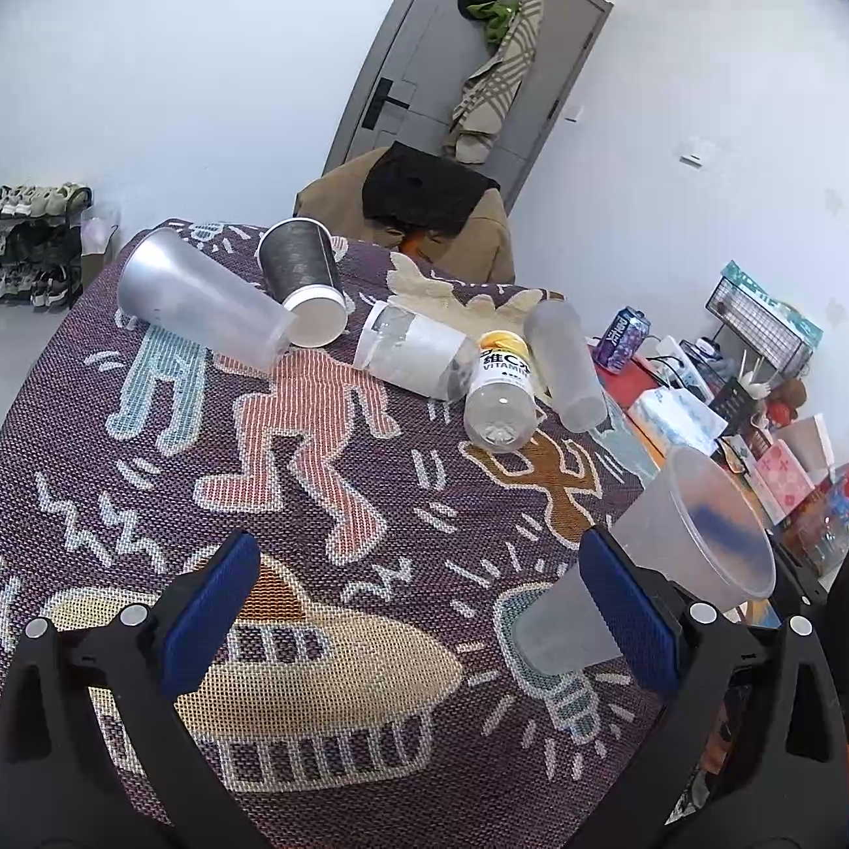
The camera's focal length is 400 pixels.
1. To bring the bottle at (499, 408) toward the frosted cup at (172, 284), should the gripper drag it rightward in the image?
no
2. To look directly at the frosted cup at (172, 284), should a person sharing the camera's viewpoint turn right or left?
left
